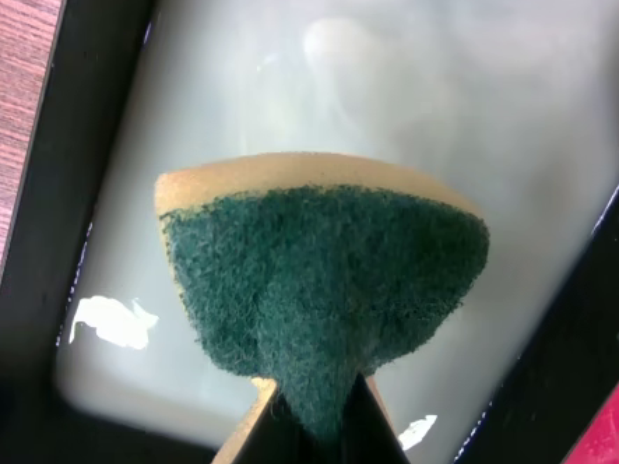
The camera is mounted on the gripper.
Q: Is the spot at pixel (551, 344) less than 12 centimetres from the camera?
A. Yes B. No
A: B. No
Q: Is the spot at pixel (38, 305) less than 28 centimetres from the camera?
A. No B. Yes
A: B. Yes
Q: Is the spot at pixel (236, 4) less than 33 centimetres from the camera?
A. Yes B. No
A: A. Yes
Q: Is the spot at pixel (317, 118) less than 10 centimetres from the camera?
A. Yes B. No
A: B. No
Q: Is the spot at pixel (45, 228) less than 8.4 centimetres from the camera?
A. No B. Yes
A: A. No
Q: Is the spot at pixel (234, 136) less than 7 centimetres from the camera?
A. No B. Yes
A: A. No
